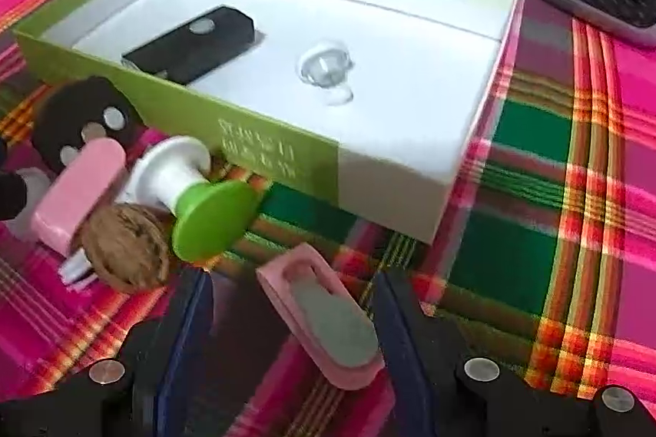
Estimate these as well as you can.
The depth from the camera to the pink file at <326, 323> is 13 centimeters.
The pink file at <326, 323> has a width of 2 centimeters.
